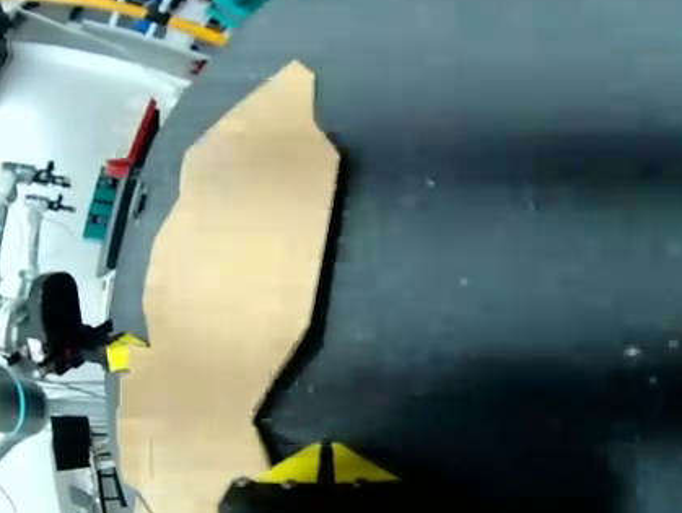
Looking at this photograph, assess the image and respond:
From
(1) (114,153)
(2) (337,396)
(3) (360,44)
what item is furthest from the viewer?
(1) (114,153)

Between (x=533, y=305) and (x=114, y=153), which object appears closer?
(x=533, y=305)

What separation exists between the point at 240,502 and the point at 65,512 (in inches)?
157.43

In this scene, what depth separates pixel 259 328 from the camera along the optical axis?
13.5cm

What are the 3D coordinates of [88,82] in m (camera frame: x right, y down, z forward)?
(-2.385, -1.873, 2.355)

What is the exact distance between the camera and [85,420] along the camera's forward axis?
142.7 centimetres

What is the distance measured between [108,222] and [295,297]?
2147 mm

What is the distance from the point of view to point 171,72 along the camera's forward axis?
2.75m

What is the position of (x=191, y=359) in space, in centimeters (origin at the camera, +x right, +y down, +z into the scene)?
(-9.2, 6.1, 18.8)

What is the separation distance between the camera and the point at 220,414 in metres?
0.15

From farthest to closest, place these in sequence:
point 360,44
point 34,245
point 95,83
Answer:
point 95,83 → point 34,245 → point 360,44

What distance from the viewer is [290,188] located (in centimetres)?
14.3

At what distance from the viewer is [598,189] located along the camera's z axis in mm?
60

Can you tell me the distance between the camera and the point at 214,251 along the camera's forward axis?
0.632ft

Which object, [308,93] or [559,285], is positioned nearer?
[559,285]

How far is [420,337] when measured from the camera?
0.09 metres

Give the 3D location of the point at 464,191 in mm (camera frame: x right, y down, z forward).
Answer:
(33, -18, 87)

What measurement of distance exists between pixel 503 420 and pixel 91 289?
3249 mm

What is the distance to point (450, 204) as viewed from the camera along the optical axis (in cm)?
8.9

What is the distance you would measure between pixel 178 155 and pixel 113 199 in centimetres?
183.4

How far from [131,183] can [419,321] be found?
1389 mm

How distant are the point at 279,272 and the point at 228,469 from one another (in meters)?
0.10

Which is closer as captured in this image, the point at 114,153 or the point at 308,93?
the point at 308,93
